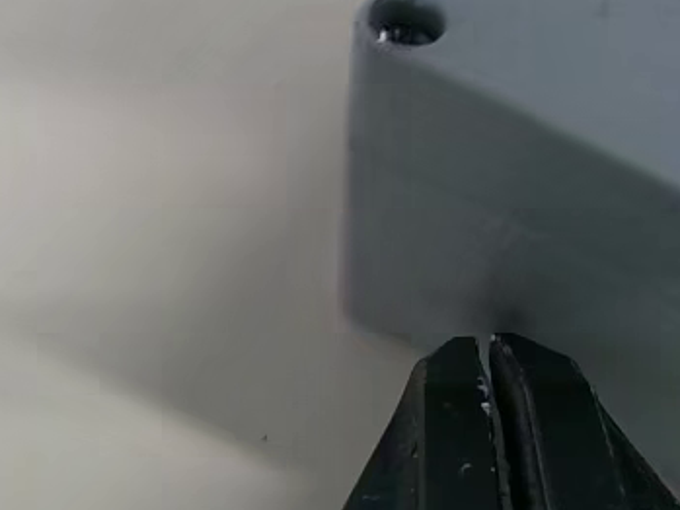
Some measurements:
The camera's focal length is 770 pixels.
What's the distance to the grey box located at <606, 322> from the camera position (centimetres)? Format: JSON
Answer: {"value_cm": 8.1}
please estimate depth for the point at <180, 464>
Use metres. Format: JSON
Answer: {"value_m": 0.099}
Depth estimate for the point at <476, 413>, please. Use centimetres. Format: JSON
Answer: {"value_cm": 7.4}
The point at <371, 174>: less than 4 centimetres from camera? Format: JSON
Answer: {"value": false}
